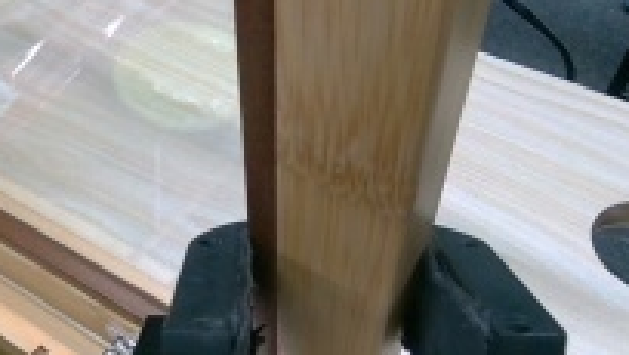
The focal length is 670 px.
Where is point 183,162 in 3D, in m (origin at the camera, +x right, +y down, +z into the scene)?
(-0.061, -0.007, 0.307)

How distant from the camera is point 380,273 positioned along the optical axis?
0.084 meters

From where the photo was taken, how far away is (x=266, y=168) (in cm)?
8.2

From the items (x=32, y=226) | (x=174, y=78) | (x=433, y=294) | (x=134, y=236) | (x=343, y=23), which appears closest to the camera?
(x=343, y=23)

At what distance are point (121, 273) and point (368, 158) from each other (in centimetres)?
10.3

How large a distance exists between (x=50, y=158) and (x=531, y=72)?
0.243m

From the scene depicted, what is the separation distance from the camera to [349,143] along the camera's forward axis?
0.244ft

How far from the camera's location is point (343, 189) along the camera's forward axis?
79mm

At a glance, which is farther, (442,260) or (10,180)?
(10,180)

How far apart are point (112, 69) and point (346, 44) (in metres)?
0.310

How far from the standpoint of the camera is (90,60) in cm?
35.8

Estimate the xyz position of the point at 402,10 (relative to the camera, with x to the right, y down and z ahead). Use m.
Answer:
(0.008, -0.015, 0.063)

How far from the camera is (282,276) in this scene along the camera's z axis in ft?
0.304

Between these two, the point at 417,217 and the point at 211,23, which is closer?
the point at 417,217

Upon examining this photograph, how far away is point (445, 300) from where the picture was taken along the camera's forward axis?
0.277 ft

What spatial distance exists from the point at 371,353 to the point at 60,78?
0.300 metres

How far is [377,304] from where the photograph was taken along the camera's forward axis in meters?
0.088

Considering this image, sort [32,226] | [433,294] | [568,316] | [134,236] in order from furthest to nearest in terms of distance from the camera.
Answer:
[134,236]
[568,316]
[32,226]
[433,294]

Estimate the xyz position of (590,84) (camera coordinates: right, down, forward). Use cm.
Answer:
(52.6, -17.4, 133.6)

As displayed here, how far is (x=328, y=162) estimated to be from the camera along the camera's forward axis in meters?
0.077

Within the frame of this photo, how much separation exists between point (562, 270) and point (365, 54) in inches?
9.04

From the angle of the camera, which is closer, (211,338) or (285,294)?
(211,338)
